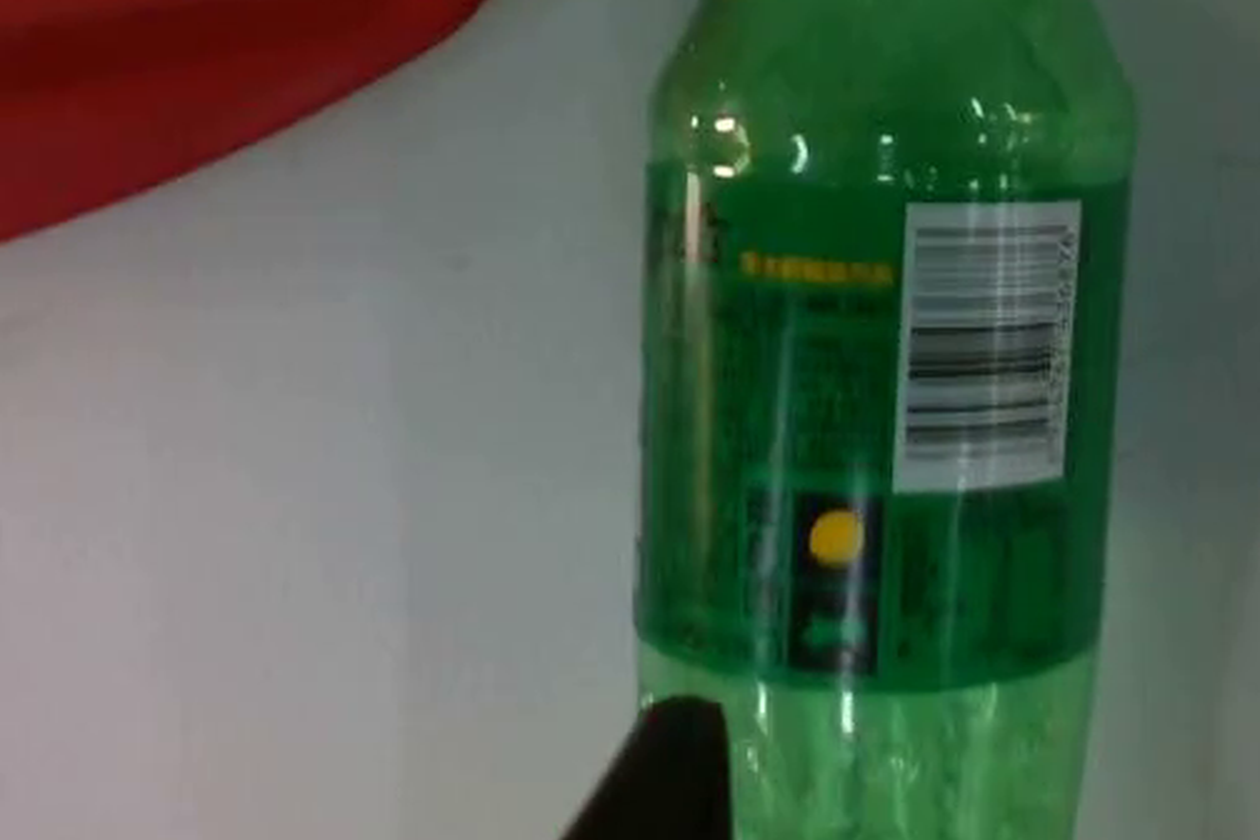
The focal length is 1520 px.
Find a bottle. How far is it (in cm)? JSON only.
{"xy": [893, 118], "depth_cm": 17.0}
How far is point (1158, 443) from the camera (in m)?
0.23
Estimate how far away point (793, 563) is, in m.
0.18
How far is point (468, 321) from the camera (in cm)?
23.9
